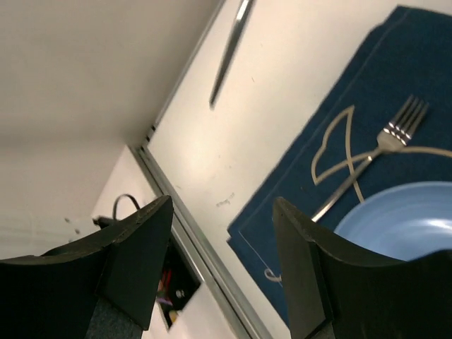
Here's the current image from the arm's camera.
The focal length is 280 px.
The distance separating the plate @ (402, 222) from the fingertips is 20.8 cm.
From the end effector fingertips to the fork @ (393, 138) it is 22.6 cm.
To be level with the cloth @ (402, 59), the gripper must still advance 19.5 cm.
